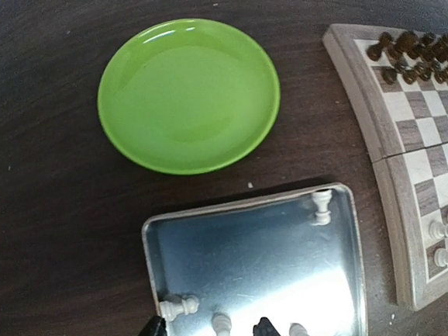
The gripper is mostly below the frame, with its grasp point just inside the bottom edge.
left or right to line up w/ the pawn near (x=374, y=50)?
From the hand's current position, the pawn near (x=374, y=50) is to the right.
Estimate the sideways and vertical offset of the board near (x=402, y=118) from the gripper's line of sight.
The sideways and vertical offset from the gripper's axis to the board is 0.178 m right and 0.072 m up.
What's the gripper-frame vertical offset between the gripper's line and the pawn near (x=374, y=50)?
According to the wrist camera, the pawn near (x=374, y=50) sits relative to the claw's center line at 0.133 m up.
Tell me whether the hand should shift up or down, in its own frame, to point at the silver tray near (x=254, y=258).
For pointing at the silver tray near (x=254, y=258), the required vertical shift in gripper coordinates is down.
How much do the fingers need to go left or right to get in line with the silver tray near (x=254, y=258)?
For the fingers to line up with the silver tray, the hand should shift 0.035 m right.
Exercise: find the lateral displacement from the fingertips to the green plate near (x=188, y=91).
The side offset from the fingertips to the green plate works out to 0.018 m left.
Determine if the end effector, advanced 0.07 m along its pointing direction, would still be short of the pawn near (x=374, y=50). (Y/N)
Y
